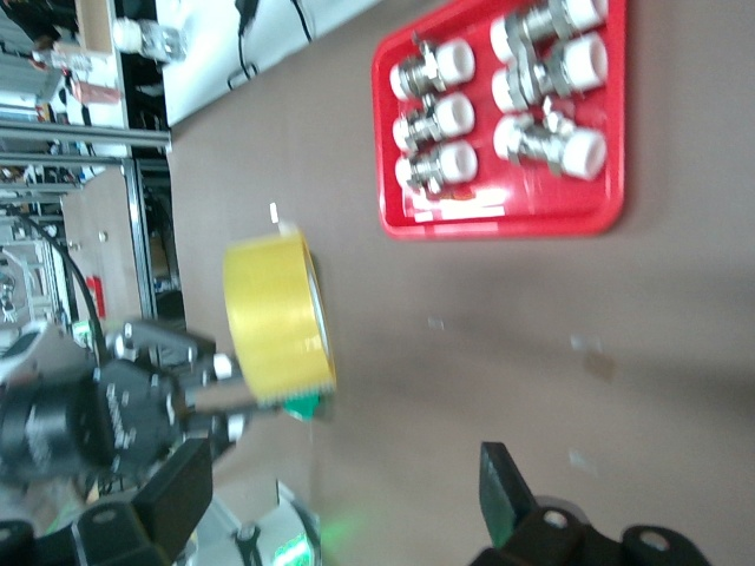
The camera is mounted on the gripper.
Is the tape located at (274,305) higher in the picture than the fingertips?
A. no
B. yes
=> B
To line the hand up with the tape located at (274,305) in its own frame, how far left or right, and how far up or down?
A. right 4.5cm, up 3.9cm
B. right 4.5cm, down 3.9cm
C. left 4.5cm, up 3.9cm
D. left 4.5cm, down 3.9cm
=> C
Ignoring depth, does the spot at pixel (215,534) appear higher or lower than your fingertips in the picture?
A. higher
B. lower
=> B
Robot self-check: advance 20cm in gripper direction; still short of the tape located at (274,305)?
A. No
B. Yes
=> A
